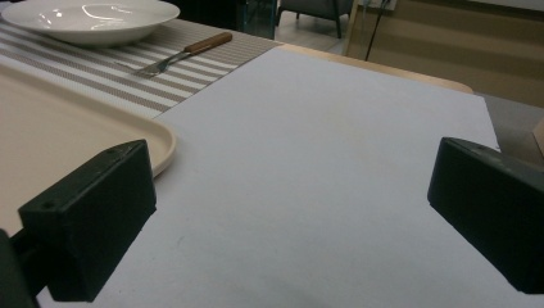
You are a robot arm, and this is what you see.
From the camera's viewpoint, the farther of point (501, 84) and point (105, 239) is point (501, 84).
Of point (452, 98) and point (459, 14), the camera is farther from point (459, 14).
The distance between the camera and point (127, 75) comes out to 12.3 in.
Judging by eye, point (481, 238) is 2.9 in from the camera.
The distance between the camera and point (463, 94) comes out to 13.4 in.
